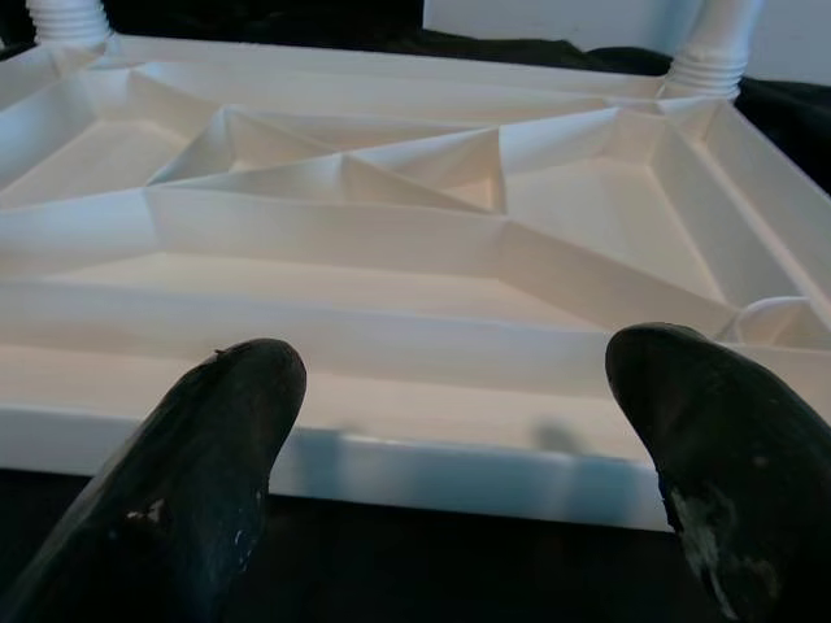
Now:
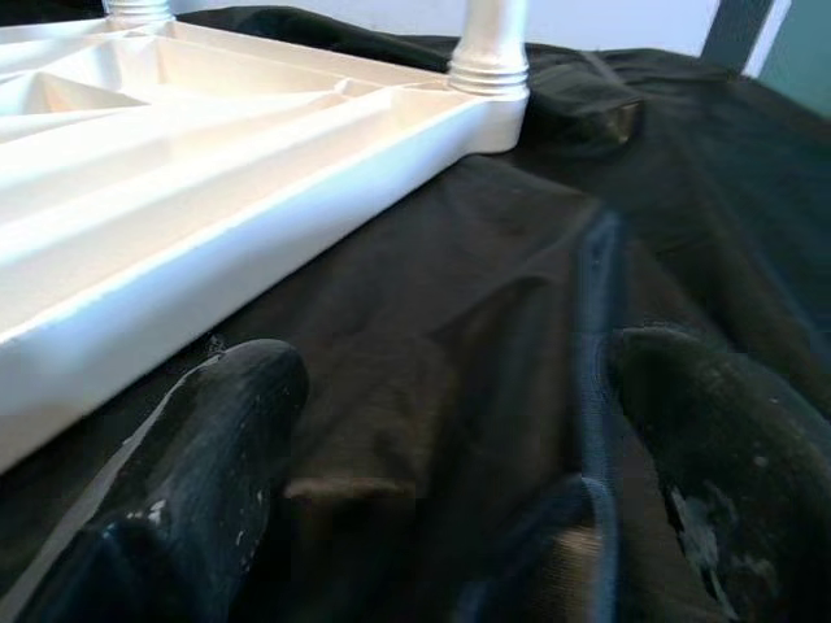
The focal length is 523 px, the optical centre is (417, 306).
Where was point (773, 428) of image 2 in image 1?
on the gripper
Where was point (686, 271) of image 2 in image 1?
out of view
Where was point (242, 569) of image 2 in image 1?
on the gripper
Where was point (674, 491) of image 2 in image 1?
on the gripper
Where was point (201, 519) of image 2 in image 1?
on the gripper
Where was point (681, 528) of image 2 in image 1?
on the gripper
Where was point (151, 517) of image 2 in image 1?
on the gripper
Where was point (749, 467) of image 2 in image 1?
on the gripper
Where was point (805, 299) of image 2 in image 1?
out of view
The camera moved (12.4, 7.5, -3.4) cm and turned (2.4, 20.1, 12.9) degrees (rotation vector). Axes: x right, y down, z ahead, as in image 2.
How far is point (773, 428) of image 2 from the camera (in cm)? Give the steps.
In image 1: it moves with the camera, so can't triangulate
Depth by eye: about 6.4 cm
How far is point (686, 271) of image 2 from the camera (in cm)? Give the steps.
In image 1: out of view, so can't triangulate
Depth by eye: about 19.1 cm
